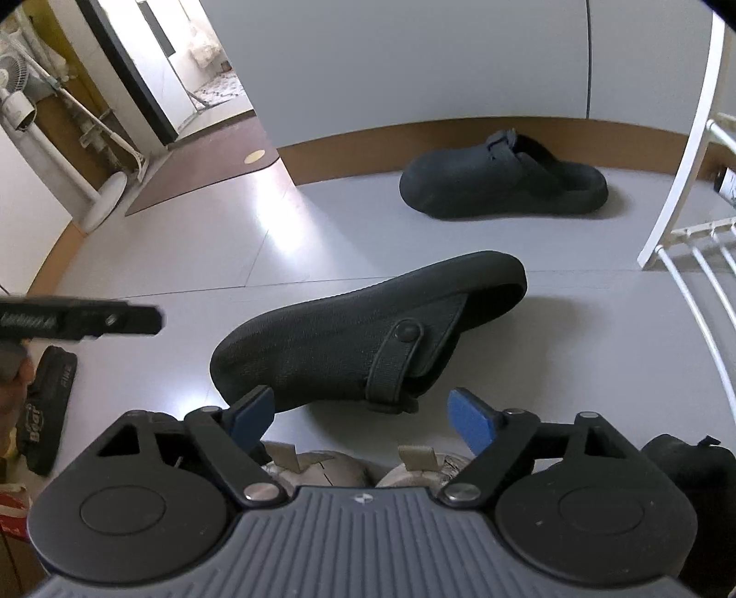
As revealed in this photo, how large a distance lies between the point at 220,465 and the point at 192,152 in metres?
1.124

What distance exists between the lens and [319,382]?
255 millimetres

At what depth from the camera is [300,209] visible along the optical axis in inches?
20.65

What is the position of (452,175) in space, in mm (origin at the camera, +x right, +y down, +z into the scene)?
(106, -167, 387)

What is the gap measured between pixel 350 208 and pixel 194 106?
118.2 centimetres

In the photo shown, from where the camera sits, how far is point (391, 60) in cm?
34.5

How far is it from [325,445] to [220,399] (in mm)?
146

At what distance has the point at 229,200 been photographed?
616 millimetres

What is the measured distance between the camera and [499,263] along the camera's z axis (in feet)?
0.867

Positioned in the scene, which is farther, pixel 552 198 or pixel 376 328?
pixel 552 198

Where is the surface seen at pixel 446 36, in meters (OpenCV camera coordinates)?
(0.097, -0.331, 0.303)

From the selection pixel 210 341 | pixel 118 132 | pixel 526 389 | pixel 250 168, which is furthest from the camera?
pixel 118 132

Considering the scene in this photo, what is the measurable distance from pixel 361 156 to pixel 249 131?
533 millimetres

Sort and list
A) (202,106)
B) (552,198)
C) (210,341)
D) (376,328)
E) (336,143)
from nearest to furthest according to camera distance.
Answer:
(376,328) → (552,198) → (210,341) → (336,143) → (202,106)

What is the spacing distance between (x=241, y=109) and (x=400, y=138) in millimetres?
791

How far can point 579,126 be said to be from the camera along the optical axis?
364 millimetres

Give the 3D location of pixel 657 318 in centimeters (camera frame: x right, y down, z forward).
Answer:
(32.0, 0.7, 27.4)

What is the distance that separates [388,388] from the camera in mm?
226

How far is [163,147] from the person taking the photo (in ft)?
3.327

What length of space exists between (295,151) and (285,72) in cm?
14.4

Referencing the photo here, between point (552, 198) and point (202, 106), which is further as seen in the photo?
point (202, 106)

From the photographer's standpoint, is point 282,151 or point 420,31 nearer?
point 420,31

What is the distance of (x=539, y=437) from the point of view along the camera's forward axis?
8.1 cm
